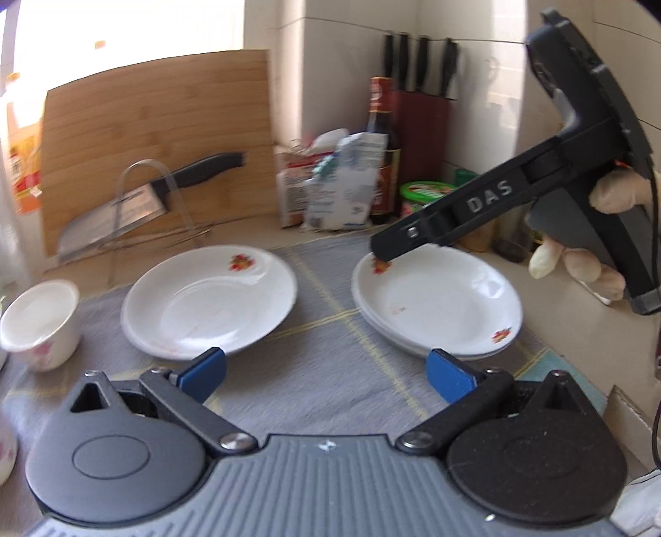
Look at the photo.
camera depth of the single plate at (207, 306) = 312 mm
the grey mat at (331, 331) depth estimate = 299 mm
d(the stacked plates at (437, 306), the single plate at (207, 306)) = 251 mm
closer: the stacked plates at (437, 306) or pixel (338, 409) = pixel (338, 409)
